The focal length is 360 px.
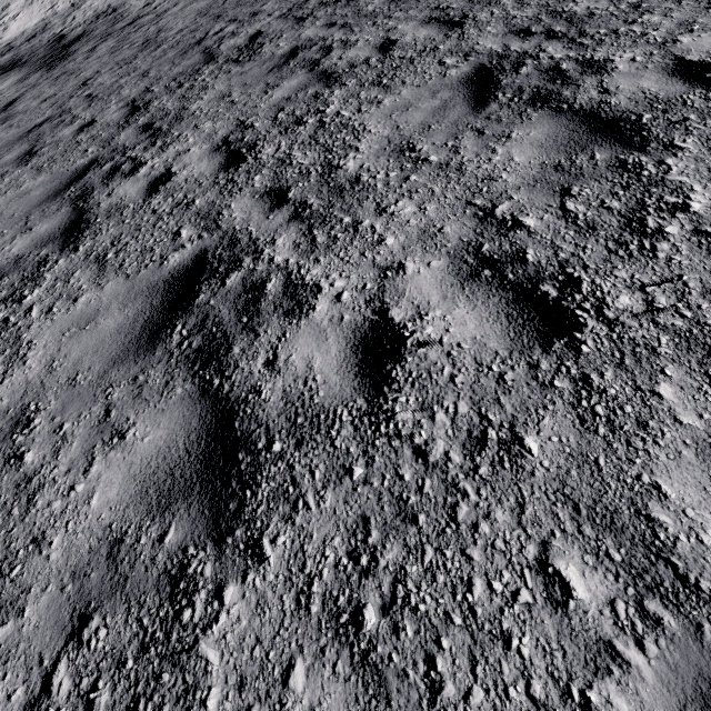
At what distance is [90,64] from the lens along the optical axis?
10.3 m

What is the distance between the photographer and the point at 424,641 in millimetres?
1442

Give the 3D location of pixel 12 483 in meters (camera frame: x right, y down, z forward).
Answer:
(-2.27, 0.85, 2.35)

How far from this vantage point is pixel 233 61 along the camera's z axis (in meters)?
7.05

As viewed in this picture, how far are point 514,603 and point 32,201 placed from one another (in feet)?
24.0

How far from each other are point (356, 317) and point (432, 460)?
1129 millimetres

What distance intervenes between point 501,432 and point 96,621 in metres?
2.24

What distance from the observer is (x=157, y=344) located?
2809 millimetres

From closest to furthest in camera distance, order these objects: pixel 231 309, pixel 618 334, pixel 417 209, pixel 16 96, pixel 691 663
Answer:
pixel 691 663 < pixel 618 334 < pixel 231 309 < pixel 417 209 < pixel 16 96

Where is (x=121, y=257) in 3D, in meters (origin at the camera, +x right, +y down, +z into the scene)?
(-2.44, -1.02, 3.71)

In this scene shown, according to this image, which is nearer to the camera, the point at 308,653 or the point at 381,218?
the point at 308,653

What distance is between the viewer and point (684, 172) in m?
2.62

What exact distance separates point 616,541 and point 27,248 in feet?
20.3

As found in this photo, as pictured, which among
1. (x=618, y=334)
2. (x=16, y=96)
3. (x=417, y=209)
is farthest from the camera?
(x=16, y=96)

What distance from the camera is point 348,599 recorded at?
1.58m

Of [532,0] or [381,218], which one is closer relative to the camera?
[381,218]

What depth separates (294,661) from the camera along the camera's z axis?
150 centimetres

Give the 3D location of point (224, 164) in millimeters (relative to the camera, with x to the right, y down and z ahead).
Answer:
(-1622, -2368, 4418)

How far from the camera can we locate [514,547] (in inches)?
61.3

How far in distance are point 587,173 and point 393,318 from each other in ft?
6.69

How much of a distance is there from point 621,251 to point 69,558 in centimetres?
382

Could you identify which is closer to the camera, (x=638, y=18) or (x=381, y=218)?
(x=381, y=218)

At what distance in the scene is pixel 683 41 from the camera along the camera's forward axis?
3.68 m
